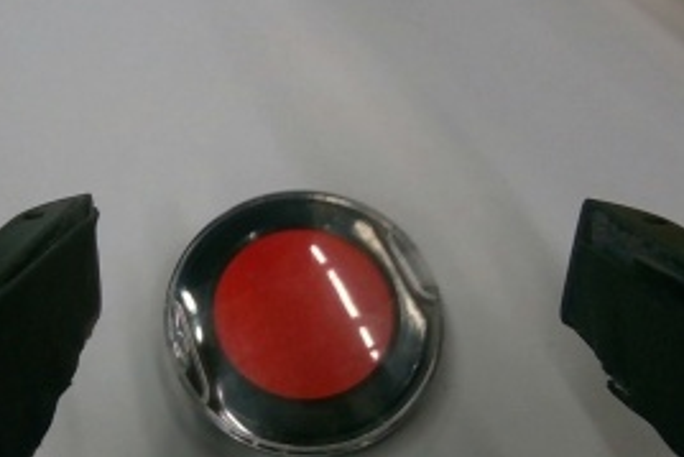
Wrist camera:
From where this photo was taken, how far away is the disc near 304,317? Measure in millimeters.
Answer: The camera is 122 millimeters from the disc near 304,317.
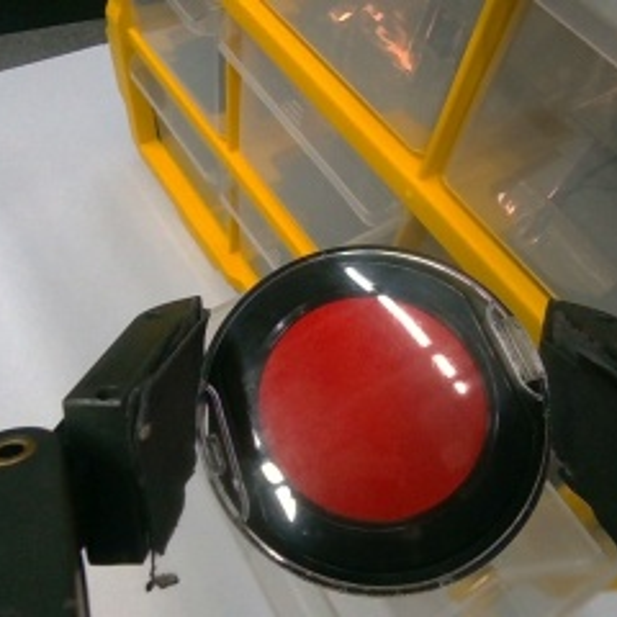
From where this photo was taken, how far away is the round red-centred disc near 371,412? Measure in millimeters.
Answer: The camera is 79 millimeters from the round red-centred disc near 371,412.
